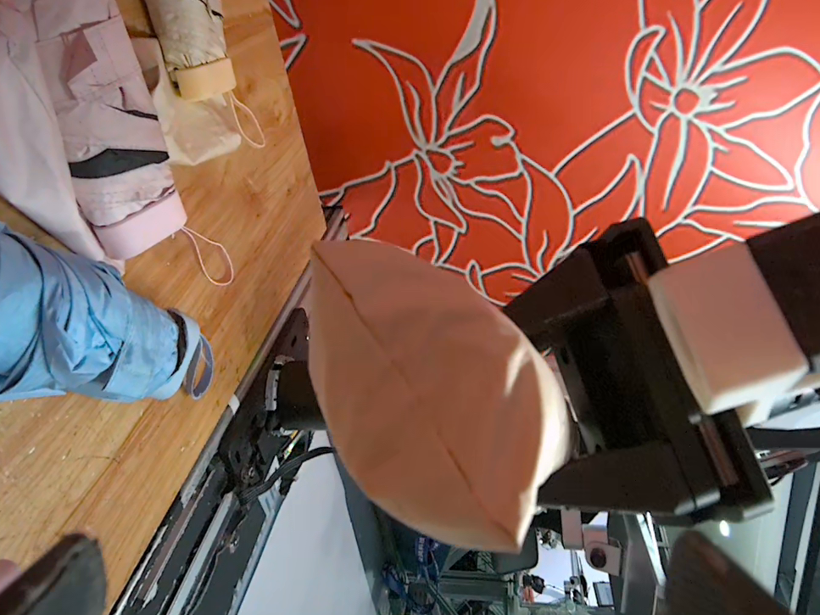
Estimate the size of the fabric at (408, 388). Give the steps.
True size: about 6.1 cm
Edge pixels: (312, 340), (561, 464)
Size in pixels = sqrt((561 - 312)^2 + (464 - 340)^2) = 278 px
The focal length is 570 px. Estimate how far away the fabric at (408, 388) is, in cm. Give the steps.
Distance = focal length * true size / size in pixels = 570 * 6.1 / 278 = 12.5 cm
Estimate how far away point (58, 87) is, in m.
0.291
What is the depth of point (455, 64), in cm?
70.9
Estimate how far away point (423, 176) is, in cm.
78.2
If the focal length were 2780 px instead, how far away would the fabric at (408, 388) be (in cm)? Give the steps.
Distance = focal length * true size / size in pixels = 2780 * 6.1 / 278 = 61.0 cm
